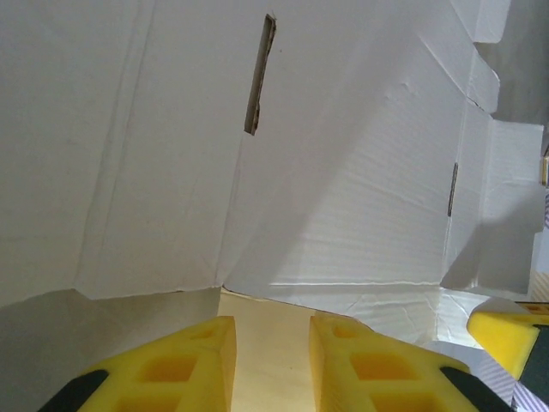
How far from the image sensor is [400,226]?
205mm

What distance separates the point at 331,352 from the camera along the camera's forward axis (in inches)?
2.76

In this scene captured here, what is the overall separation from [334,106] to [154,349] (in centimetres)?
12.3

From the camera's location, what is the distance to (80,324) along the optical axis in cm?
8.9

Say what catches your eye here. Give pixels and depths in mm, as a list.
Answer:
- paper box (343,172): 162 mm

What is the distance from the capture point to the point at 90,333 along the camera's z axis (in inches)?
3.58

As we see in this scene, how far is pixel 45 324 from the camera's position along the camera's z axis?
3.25 inches

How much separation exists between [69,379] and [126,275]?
30 millimetres

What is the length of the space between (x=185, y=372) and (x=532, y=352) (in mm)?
217

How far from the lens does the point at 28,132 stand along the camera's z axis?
7.5 centimetres

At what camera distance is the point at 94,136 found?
85 mm

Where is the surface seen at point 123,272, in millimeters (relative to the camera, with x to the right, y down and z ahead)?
(-42, 19, 96)

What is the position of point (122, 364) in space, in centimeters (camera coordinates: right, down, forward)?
(-2.9, 3.1, 6.6)

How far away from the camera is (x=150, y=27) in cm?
9.1

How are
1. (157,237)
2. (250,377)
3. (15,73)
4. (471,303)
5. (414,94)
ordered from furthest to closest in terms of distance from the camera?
1. (471,303)
2. (414,94)
3. (250,377)
4. (157,237)
5. (15,73)

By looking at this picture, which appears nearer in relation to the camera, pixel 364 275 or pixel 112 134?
pixel 112 134

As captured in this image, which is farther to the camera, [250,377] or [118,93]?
[250,377]

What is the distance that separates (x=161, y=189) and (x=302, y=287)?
3.07 inches
